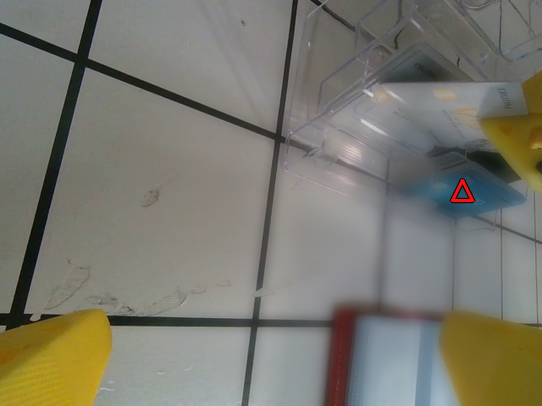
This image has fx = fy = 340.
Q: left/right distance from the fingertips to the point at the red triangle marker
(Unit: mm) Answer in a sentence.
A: I need to move sideways to line up with the point at the red triangle marker, and the move is 132 millimeters to the right.
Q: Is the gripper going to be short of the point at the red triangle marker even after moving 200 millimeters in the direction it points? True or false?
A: False.
